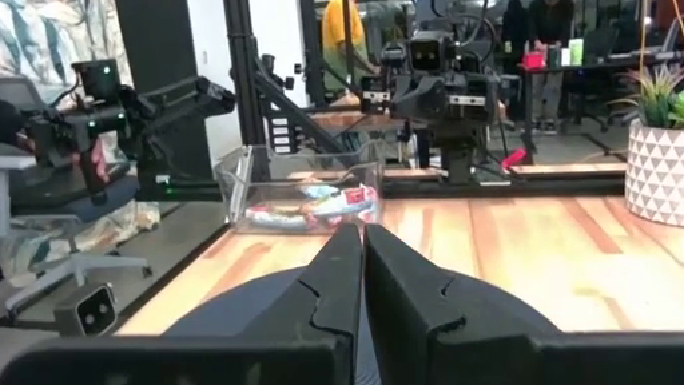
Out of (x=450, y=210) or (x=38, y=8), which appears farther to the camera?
(x=38, y=8)

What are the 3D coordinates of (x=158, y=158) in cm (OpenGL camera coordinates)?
(-37.0, 6.9, -86.1)

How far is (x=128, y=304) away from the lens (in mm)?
500

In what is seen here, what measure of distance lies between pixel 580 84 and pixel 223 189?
173.00 inches

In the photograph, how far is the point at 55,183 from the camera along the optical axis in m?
2.03

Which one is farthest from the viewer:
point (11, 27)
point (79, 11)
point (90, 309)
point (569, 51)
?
point (569, 51)

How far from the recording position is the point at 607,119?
4373 mm

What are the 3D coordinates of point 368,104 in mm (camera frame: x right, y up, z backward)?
(37, 128, -631)

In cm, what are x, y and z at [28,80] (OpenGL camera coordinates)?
(-167.4, 59.5, -222.3)

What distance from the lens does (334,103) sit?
200.9 centimetres

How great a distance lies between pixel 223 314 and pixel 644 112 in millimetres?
601

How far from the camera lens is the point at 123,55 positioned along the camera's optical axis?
2.99 meters

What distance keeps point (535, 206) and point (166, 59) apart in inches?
125.81

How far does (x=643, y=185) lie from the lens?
595mm

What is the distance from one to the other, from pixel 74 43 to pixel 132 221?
119.7 cm

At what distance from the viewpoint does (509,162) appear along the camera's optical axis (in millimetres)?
786

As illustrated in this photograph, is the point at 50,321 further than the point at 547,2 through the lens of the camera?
No

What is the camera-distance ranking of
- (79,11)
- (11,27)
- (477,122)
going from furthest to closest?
1. (79,11)
2. (11,27)
3. (477,122)

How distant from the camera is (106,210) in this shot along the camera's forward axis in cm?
204.2

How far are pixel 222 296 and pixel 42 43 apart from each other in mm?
2696

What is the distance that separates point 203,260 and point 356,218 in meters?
0.22

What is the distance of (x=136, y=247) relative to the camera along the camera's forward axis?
2747mm

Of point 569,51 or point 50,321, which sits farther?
point 569,51
